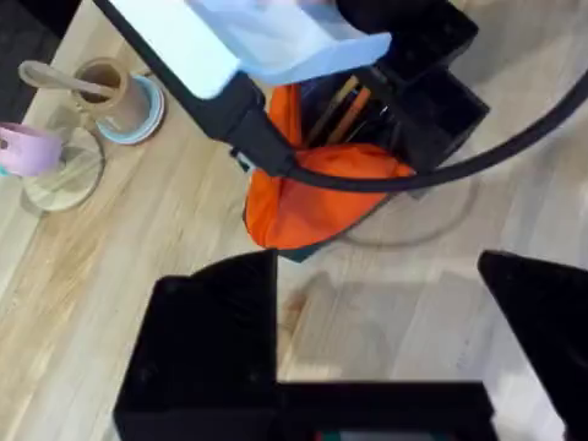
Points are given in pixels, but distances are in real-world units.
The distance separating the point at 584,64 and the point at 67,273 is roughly 54.3 centimeters.
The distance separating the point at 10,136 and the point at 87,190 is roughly 11.3 centimeters.
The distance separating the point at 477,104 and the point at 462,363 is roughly 21.6 centimeters.
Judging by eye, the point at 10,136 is 37.6 centimeters from the camera.
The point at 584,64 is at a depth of 40.9 centimeters.
